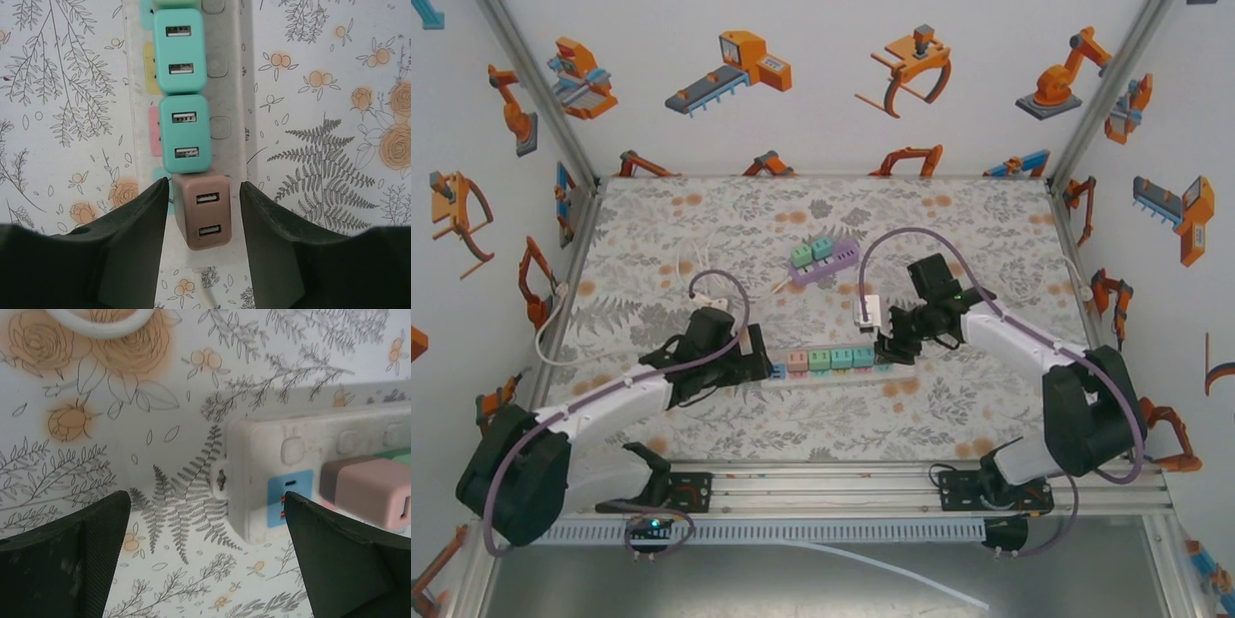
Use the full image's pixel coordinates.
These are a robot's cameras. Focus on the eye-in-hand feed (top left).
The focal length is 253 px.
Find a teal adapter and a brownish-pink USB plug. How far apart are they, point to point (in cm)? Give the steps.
Teal adapter: at (185, 135), depth ≈ 12.8 cm
Brownish-pink USB plug: at (204, 222), depth ≈ 13.0 cm
Gap in the image plane ≈ 4.5 cm
Depth gap = 13.0 - 12.8 = 0.2 cm
Total distance = √(gap in the image plane² + depth gap²) = √(4.5² + 0.2²) = 4.5 cm
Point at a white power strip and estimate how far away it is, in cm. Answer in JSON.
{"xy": [239, 96], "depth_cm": 17.4}
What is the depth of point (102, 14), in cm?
18.9
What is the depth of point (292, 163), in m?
0.215
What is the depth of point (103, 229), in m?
0.076
